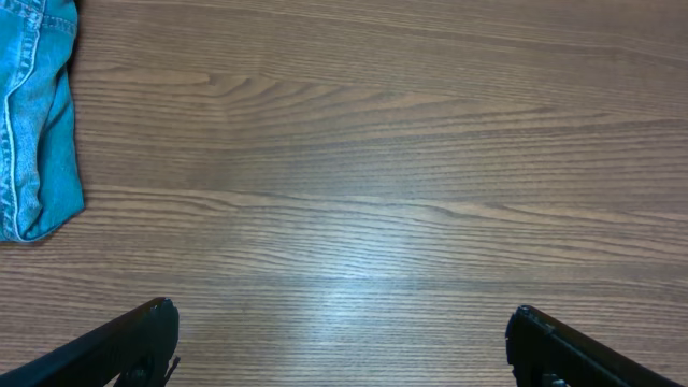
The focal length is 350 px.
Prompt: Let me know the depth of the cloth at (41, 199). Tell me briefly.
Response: 25.5 cm, roughly.

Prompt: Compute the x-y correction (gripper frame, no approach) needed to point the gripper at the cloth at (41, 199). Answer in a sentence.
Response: It's 22.4 cm to the left and 4.3 cm down.

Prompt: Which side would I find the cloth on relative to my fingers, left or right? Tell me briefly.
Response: Left!

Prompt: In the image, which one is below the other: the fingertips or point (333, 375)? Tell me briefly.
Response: Point (333, 375) appears below the fingertips in the image.

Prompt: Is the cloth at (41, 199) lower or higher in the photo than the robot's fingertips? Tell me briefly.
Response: In the photo, the cloth at (41, 199) appears higher than the robot's fingertips.

